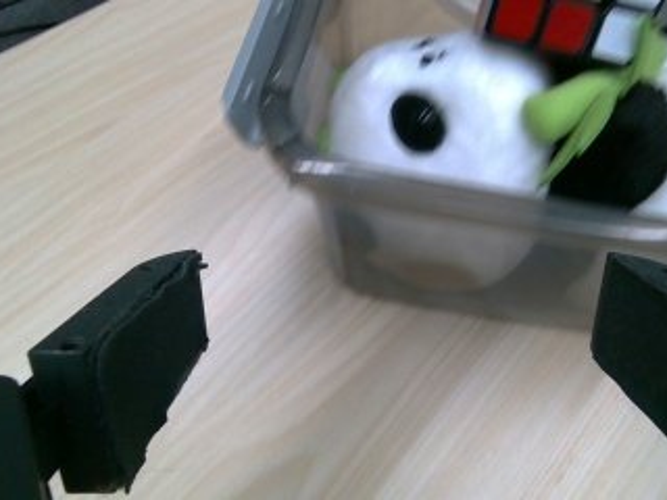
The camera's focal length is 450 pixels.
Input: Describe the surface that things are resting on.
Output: It is a light, pale wood-grain surface.
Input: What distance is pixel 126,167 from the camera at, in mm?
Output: 298
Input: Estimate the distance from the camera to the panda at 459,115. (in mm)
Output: 172
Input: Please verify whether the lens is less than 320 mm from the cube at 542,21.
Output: yes
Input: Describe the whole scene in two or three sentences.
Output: A translucent grey plastic bin sits on a light wood-grain surface, holding a black and white panda plush with something green against it and a puzzle cube with red and white squares. The black fingers of a gripper show at the left and right edges. The picture is slightly blurry.
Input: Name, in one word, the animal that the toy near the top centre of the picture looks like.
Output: Panda
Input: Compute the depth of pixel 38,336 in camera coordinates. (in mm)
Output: 247
